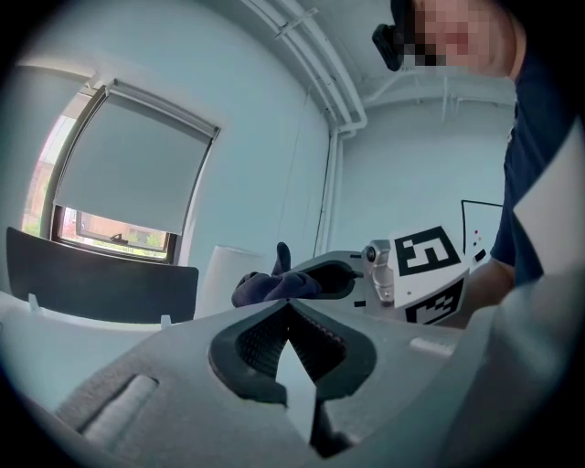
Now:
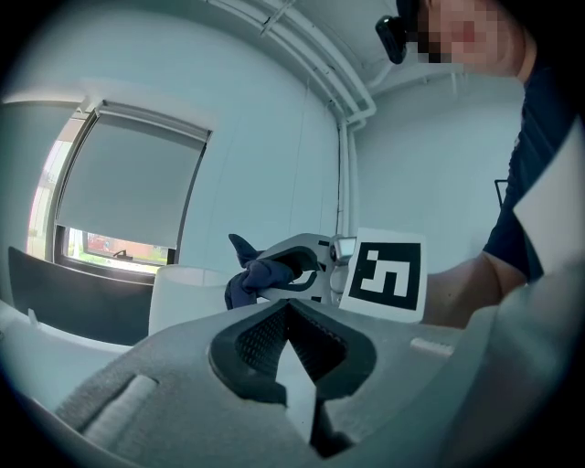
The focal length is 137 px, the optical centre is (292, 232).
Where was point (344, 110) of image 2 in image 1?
[337, 119]
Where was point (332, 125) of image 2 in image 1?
[324, 132]
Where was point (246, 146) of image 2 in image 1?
[249, 147]
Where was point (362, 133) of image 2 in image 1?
[351, 142]
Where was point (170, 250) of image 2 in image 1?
[171, 235]
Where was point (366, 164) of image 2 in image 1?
[350, 171]
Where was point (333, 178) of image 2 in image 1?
[320, 182]
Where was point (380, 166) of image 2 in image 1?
[363, 175]
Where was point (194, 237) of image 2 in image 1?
[201, 225]
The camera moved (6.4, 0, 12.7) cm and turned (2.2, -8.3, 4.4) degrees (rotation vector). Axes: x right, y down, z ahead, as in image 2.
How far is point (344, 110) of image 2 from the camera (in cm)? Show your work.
Same point in image 1: (337, 119)
Lens distortion: too large to triangulate
Estimated depth ≈ 120.2 cm
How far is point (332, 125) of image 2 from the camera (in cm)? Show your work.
Same point in image 1: (324, 132)
Lens distortion: too large to triangulate
Estimated depth ≈ 121.6 cm
